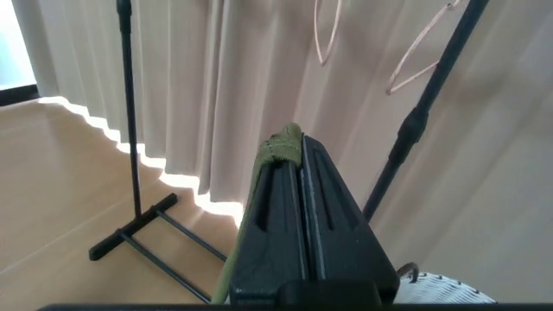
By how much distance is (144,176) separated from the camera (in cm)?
129.5

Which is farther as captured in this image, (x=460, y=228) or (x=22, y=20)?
(x=22, y=20)

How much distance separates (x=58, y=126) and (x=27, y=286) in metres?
0.94

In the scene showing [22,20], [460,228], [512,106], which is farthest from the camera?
[22,20]

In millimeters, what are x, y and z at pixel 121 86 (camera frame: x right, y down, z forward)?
(-654, -300, 1176)

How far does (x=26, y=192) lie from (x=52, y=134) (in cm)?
40.9

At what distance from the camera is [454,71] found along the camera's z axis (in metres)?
0.64

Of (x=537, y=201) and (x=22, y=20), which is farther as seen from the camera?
(x=22, y=20)

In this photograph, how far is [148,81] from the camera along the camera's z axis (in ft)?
3.38

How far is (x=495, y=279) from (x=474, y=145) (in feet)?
1.50

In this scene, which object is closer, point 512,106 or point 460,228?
point 512,106

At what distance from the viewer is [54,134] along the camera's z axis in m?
1.45

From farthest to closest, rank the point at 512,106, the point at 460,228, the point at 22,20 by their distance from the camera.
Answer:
the point at 22,20, the point at 460,228, the point at 512,106

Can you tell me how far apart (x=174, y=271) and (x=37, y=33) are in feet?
3.83

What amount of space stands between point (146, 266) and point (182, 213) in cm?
25.6

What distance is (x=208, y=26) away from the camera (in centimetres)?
83.5

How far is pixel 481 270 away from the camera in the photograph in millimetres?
856

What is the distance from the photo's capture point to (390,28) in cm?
64.5

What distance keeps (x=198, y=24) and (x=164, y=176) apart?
2.337 feet

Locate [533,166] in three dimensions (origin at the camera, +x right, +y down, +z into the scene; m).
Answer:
(0.618, 0.020, 0.671)

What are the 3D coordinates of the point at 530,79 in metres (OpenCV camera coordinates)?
(0.538, -0.165, 0.589)

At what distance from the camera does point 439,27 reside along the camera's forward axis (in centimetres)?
60.7

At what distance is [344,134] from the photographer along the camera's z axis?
83.9 cm
